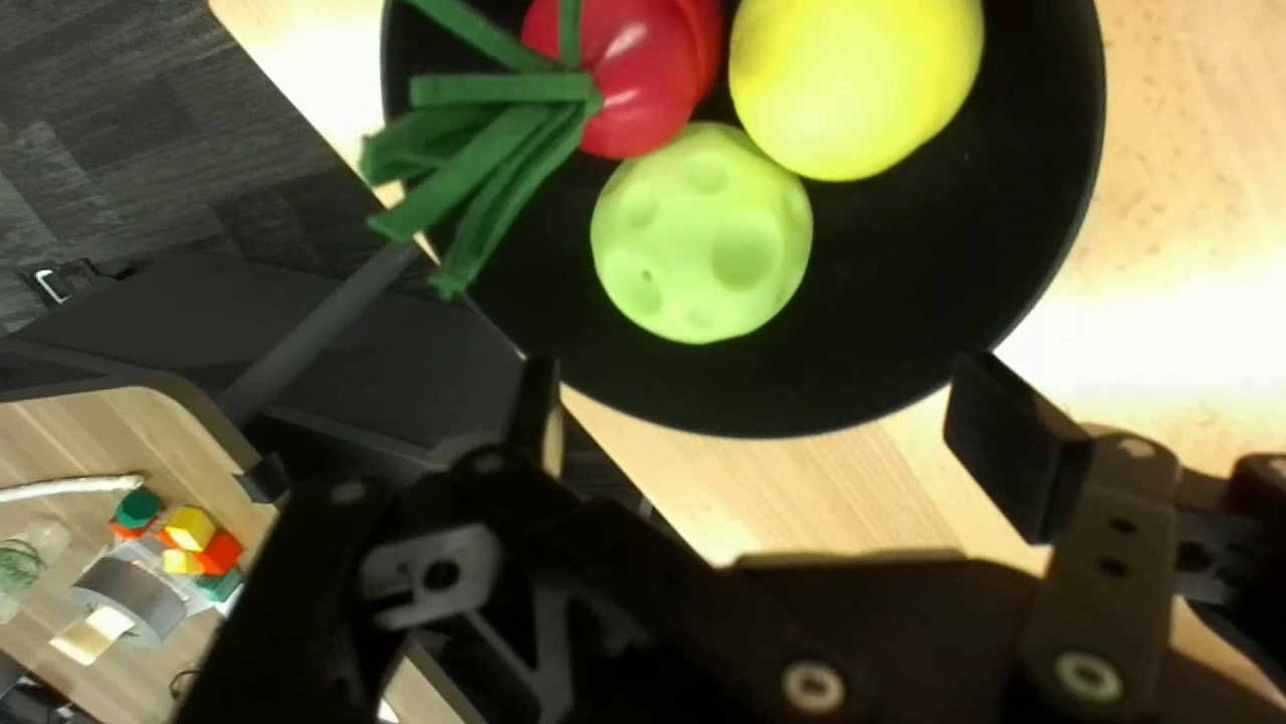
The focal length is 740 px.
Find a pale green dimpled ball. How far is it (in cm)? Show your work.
Location: (703, 236)
Edge pixels: (618, 168), (783, 308)
Apparent size = √((783 − 618)² + (308 − 168)²) = 216 px
Real size ≈ 6.1 cm
Depth = focal length × real size ÷ apparent size = 740 × 6.1 ÷ 216 = 20.9 cm
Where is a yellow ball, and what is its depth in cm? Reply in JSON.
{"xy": [853, 86], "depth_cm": 16.7}
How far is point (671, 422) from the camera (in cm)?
22.9
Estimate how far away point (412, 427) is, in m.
1.199
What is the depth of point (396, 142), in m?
0.136
